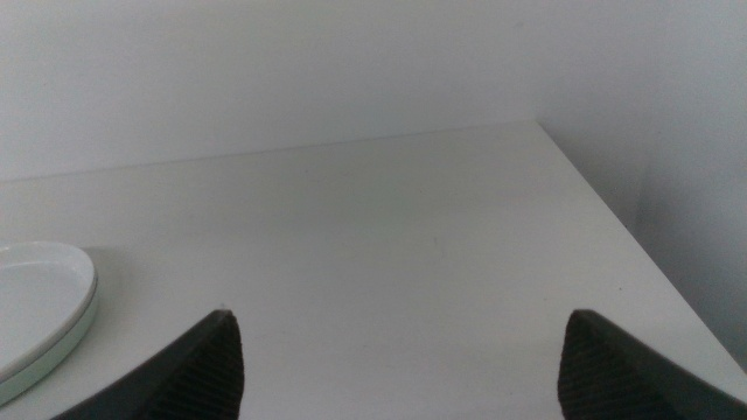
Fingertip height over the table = 173 millimeters
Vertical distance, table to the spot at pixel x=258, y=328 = 0 millimeters
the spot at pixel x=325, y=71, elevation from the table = 88 millimeters
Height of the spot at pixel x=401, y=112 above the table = 30 millimeters
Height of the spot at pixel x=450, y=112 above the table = 24 millimeters
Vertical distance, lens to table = 262 millimeters
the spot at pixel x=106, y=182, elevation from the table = 0 millimeters
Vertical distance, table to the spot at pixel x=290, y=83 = 78 millimeters
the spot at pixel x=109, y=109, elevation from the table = 67 millimeters
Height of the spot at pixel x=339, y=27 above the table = 134 millimeters
